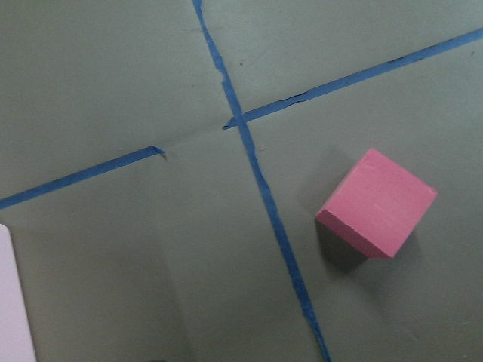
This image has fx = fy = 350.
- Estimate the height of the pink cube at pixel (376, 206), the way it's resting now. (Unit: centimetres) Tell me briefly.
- Its top is 5.9 cm up.
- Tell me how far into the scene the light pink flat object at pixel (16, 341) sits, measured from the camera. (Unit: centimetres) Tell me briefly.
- It's roughly 29.0 cm from the lens.
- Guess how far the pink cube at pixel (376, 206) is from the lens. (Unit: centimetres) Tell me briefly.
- The depth is 26.5 cm.
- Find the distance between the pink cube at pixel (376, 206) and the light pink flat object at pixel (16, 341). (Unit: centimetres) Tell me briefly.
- Roughly 31.4 cm.
